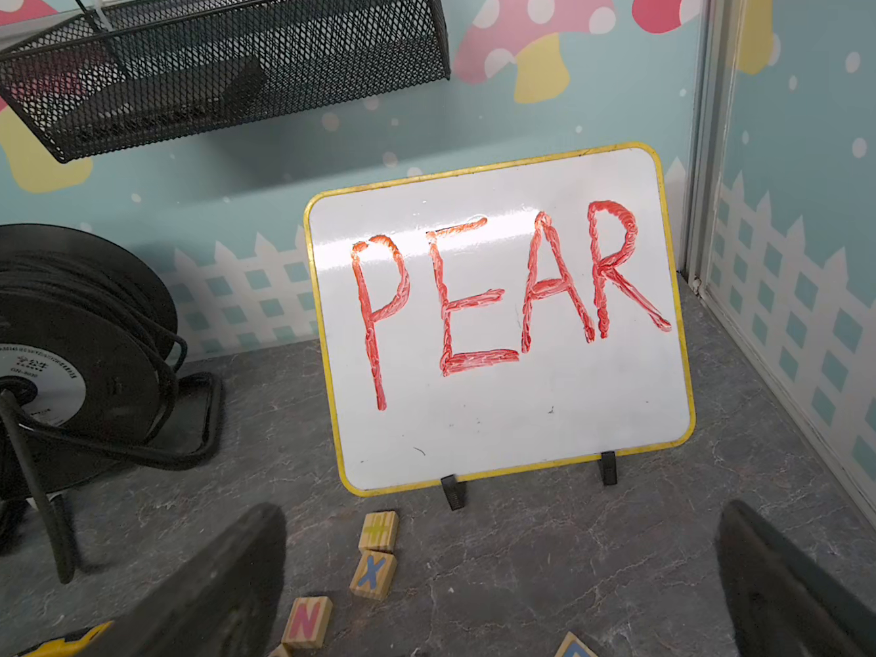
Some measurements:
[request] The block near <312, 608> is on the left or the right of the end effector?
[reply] Left.
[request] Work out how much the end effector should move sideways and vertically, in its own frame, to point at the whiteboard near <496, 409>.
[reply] Left by 8 millimeters, then down by 207 millimeters.
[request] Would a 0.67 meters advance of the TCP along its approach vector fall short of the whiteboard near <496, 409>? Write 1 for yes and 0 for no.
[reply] 0
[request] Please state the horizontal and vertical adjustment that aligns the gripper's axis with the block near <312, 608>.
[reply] Left by 161 millimeters, then down by 304 millimeters.
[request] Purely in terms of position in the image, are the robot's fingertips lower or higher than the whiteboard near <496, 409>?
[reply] Lower.
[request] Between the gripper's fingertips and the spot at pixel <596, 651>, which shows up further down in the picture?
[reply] The spot at pixel <596, 651>.
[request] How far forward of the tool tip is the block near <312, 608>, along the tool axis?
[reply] ~155 millimeters.
